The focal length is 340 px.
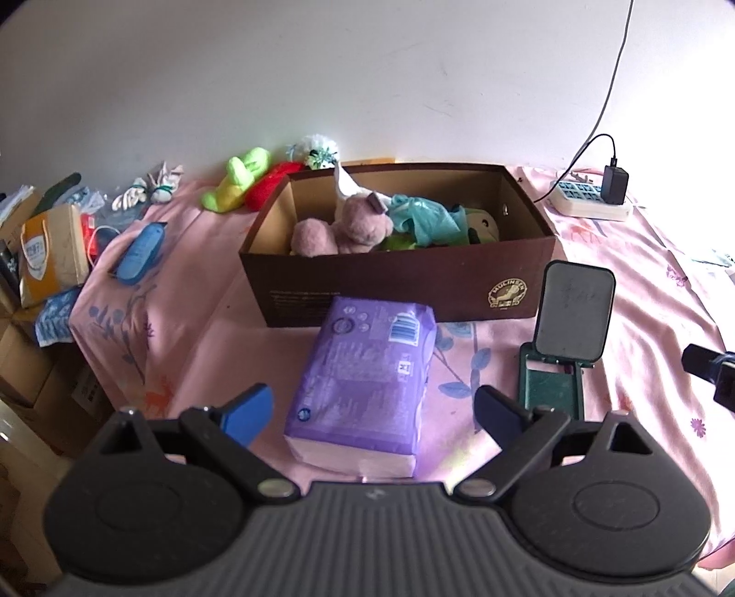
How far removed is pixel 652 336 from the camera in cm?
32.7

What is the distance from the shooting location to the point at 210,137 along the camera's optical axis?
2.282ft

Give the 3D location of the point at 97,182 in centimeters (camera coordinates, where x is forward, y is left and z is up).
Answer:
(76.0, 90.0, 39.1)

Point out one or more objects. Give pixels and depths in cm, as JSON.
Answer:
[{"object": "pink printed cloth", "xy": [643, 321], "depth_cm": 34.4}, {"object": "dark brown cardboard box", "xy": [399, 285], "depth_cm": 32.4}]

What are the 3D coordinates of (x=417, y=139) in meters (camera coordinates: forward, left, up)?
(0.691, -0.087, 0.366)

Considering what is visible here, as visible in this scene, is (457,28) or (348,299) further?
(457,28)

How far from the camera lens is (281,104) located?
645 mm

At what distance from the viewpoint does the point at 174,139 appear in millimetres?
692

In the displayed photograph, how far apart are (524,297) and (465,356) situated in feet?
0.298

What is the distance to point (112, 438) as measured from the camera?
2.63 inches

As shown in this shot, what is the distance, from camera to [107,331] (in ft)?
1.491

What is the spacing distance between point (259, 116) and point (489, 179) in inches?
21.24

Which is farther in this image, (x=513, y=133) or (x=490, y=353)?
(x=513, y=133)

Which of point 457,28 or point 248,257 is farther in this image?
point 457,28

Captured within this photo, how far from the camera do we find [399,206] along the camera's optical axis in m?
0.383

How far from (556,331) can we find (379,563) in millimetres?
267

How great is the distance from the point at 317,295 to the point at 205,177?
2.187ft

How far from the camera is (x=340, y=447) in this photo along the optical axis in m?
0.225
